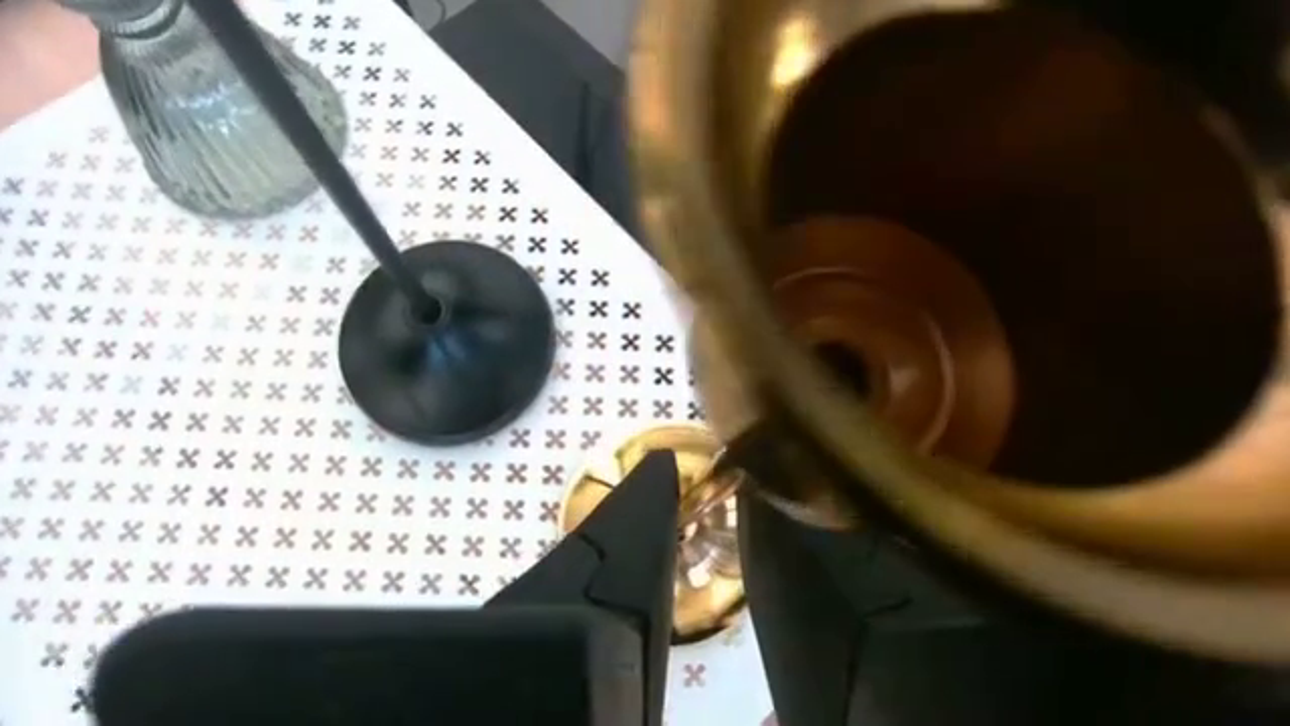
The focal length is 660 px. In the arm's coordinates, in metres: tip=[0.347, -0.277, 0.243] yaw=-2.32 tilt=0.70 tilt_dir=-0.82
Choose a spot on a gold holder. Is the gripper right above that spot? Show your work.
Gold holder: at (706, 585)
Going straight down, the gripper lands at: (664, 529)
Gap right in the picture ≈ 0.012 m
Gap up in the picture ≈ -0.016 m
Picture right, in the arm's axes = (cos(yaw), sin(yaw)) = (cos(-2.32), sin(-2.32)) = (-0.681, -0.732)
Picture up, in the arm's axes = (-sin(yaw), cos(yaw)) = (0.732, -0.681)
Move = gap right × picture right + gap up × picture up = 0.012 × (-0.681, -0.732) + (-0.016) × (0.732, -0.681) = (-0.020, 0.002) m
Goal = tip + move = (0.347, -0.277) + (-0.020, 0.002) = (0.327, -0.275) m
Length of the move = √((-0.020)² + 0.002²) = 0.02010 m
Lined up (within 0.02 m)? 0.02010 ≥ 0.02, so no
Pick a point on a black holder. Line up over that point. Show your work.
Black holder: at (450, 321)
Going straight down, the gripper lands at: (664, 529)
Gap right in the picture ≈ -0.064 m
Gap up in the picture ≈ 0.056 m
Picture right, in the arm's axes = (cos(yaw), sin(yaw)) = (cos(-2.32), sin(-2.32)) = (-0.681, -0.732)
Picture up, in the arm's axes = (-sin(yaw), cos(yaw)) = (0.732, -0.681)
Move = gap right × picture right + gap up × picture up = -0.064 × (-0.681, -0.732) + 0.056 × (0.732, -0.681) = (0.085, 0.009) m
Goal = tip + move = (0.347, -0.277) + (0.085, 0.009) = (0.432, -0.268) m
Length of the move = √(0.085² + 0.009²) = 0.085 m
Already lined up (within 0.02 m)? 0.085 ≥ 0.02, so no
